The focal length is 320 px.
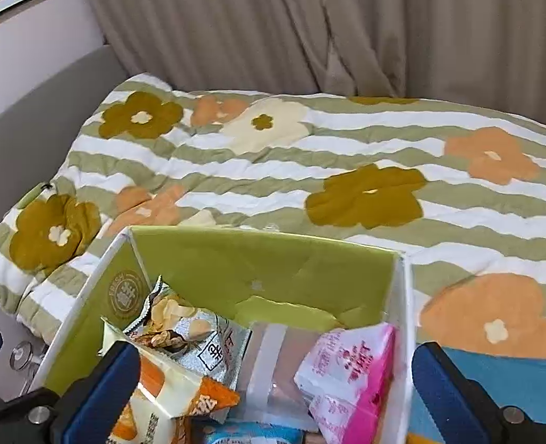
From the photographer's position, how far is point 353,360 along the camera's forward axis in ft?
0.630

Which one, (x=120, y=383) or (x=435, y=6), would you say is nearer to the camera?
(x=120, y=383)

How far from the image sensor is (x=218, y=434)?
18.4cm

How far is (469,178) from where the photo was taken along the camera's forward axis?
0.665m

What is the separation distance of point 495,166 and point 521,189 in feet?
0.310

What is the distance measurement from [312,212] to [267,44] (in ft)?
2.750

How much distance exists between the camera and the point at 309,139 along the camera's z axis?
89.2 centimetres

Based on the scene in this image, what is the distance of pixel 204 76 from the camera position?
1.305m

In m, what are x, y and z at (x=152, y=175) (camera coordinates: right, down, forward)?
(-0.345, -0.139, 0.883)

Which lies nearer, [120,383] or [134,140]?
[120,383]

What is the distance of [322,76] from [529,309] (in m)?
1.019

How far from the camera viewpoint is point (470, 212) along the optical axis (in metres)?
0.597

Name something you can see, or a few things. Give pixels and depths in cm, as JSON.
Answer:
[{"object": "blue cloth", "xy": [536, 383], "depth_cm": 20.5}, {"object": "green striped flower quilt", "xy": [378, 168], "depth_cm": 73.0}, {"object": "box", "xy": [253, 263], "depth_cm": 26.2}]

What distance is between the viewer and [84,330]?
0.730ft

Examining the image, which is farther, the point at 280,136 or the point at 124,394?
the point at 280,136

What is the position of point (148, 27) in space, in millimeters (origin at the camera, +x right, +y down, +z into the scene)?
(-529, -849, 1130)

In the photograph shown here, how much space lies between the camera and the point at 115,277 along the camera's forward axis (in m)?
0.259

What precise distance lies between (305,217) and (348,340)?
46.6 cm
